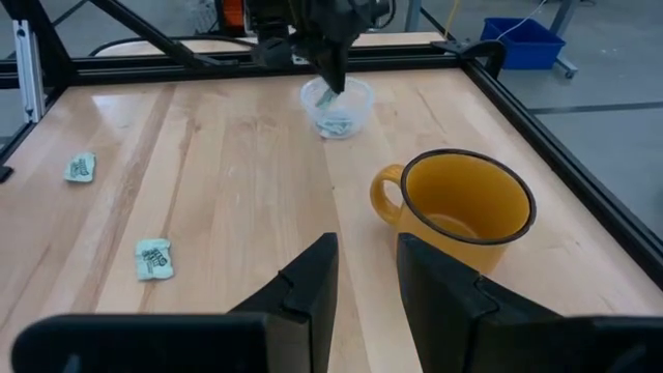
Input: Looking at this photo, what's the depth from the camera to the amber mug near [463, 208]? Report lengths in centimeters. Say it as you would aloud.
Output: Thirty-five centimetres
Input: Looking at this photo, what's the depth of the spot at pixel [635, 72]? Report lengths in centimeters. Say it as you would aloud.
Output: Two hundred fifty-seven centimetres
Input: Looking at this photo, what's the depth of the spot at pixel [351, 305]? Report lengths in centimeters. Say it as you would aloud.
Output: Thirty centimetres
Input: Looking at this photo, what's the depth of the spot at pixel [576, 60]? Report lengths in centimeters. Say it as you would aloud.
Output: Two hundred seventy centimetres
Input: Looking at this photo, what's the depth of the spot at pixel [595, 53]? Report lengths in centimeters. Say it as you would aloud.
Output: Two hundred eighty centimetres
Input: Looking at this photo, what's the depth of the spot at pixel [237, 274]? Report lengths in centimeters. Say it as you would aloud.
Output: Thirty-two centimetres
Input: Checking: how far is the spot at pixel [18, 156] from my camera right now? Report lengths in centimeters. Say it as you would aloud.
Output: Forty-three centimetres
